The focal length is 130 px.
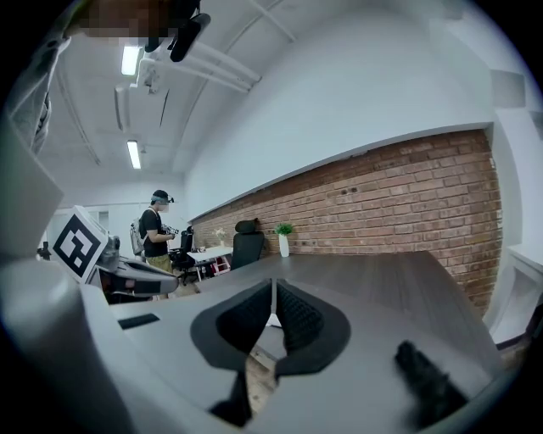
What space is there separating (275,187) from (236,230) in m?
0.692

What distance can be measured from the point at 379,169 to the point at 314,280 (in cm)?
77.5

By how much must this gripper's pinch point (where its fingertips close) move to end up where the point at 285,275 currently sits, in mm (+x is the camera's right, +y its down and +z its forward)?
(63, 286, 581)

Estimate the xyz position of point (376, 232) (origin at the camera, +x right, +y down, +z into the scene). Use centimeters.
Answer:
(64.9, 10.6, 70.0)

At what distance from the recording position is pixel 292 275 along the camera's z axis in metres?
0.683

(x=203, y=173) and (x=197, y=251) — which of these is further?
(x=203, y=173)

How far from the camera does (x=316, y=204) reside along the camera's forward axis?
0.980 metres

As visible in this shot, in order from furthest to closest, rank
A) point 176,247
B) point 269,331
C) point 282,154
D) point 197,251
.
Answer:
point 176,247 > point 197,251 > point 282,154 > point 269,331

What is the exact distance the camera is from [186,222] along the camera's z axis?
3695mm

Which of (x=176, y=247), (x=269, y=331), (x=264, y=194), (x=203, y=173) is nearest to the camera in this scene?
(x=269, y=331)

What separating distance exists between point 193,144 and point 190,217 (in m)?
1.936

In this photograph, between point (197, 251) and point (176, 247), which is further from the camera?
point (176, 247)

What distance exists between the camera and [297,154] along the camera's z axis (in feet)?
2.973

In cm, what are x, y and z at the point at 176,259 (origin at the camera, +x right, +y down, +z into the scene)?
(-231.3, 102.4, 249.2)

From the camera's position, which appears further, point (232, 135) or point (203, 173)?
point (203, 173)

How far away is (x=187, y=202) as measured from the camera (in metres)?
3.438

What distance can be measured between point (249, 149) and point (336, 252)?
128.9 cm

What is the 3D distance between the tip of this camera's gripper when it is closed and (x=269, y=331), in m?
0.342

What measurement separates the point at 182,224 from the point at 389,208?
15.618 ft

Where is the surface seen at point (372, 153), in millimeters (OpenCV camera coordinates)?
(633, -411, 677)

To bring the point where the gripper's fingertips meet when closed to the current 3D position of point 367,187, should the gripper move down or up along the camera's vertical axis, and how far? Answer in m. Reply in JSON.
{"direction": "up", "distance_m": 0.239}

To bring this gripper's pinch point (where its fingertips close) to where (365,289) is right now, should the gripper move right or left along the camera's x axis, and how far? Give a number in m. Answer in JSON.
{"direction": "right", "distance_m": 0.357}

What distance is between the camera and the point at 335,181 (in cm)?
86.4

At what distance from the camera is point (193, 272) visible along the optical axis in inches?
107.16

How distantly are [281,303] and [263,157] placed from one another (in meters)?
1.234

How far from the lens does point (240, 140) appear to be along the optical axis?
1.395m

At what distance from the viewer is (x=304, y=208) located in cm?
105.3
